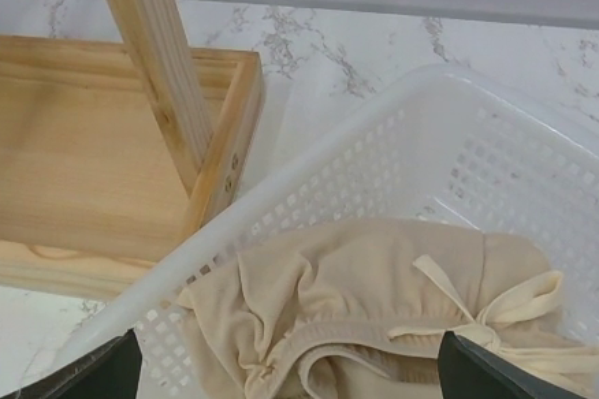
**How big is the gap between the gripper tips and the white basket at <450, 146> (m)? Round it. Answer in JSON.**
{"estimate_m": 0.31}

